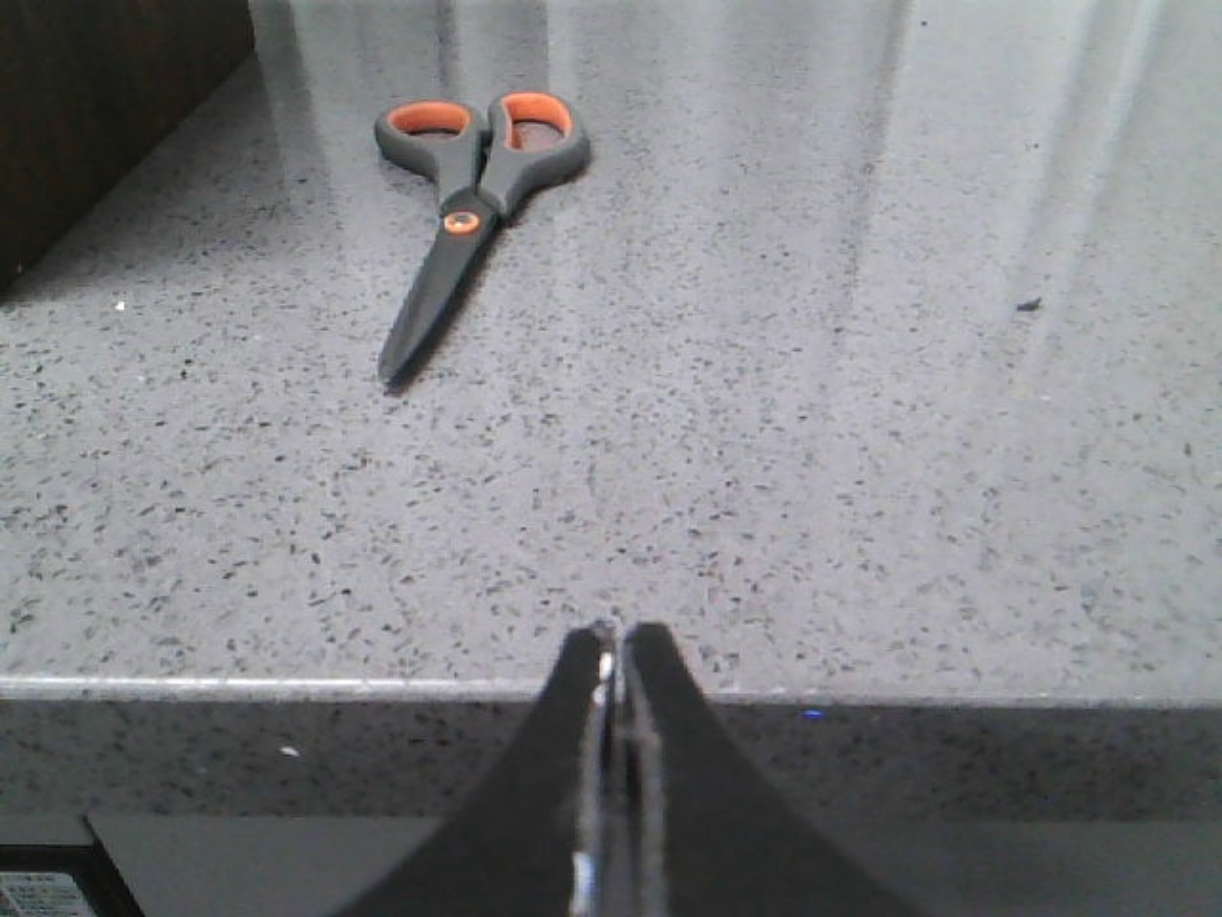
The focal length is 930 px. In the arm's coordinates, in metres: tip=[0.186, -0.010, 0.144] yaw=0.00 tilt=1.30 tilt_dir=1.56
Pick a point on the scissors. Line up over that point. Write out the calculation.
Scissors: at (466, 199)
Going straight down, the gripper lands at: (625, 856)
Offset right in the image ~ -0.044 m
Offset up in the image ~ 0.217 m
Image right, in the arm's axes = (cos(yaw), sin(yaw)) = (cos(0.00), sin(0.00)) = (1.000, 0.000)
Image up, in the arm's axes = (-sin(yaw), cos(yaw)) = (0.000, 1.000)
Move = offset right * image right + offset up * image up = -0.044 * (1.000, 0.000) + 0.217 * (0.000, 1.000) = (-0.044, 0.217) m
New position = tip + move = (0.186, -0.010) + (-0.044, 0.217) = (0.142, 0.207) m
Distance to move = sqrt((-0.044)**2 + 0.217**2) = 0.221 m
Lined up already (within 0.02 m)? 0.221 >= 0.02, so no
